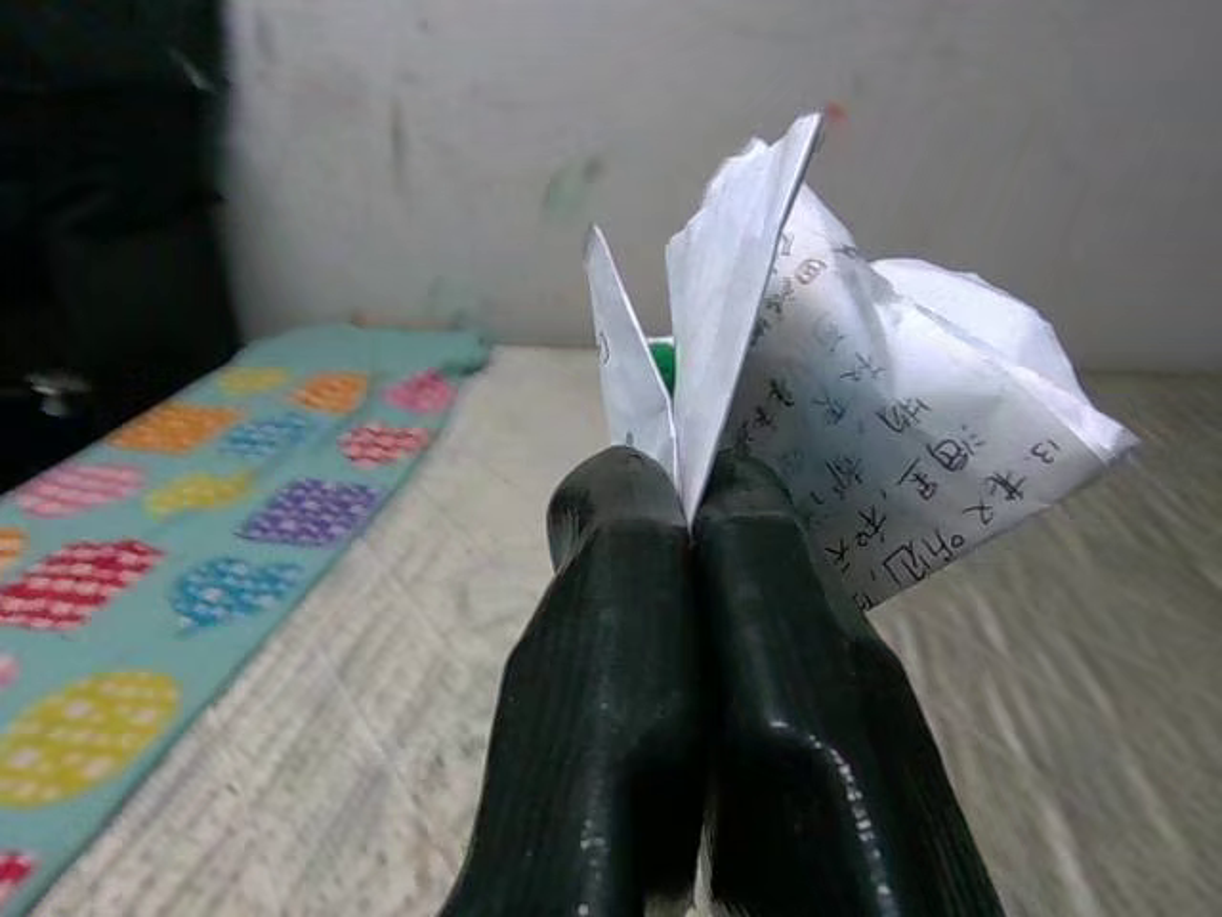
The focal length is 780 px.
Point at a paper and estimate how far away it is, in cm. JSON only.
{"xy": [919, 411], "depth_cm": 10.2}
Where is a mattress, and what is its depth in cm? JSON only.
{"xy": [1062, 650], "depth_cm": 66.7}
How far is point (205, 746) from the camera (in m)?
0.592
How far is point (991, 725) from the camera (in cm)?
59.4
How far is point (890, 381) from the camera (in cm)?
10.5
